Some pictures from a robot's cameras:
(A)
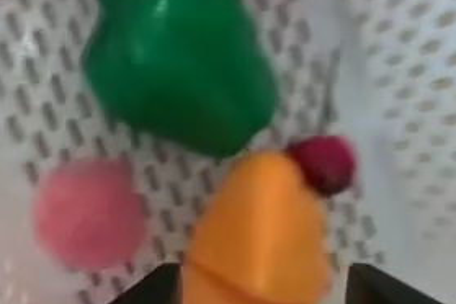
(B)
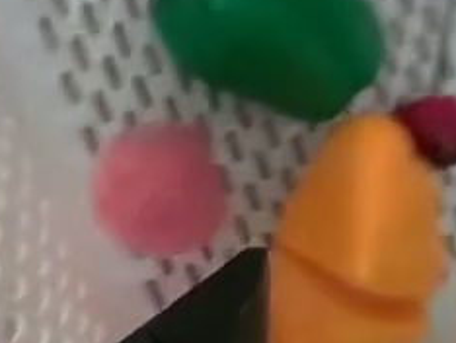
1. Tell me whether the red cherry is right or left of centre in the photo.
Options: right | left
right
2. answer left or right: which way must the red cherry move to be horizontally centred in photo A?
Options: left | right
left
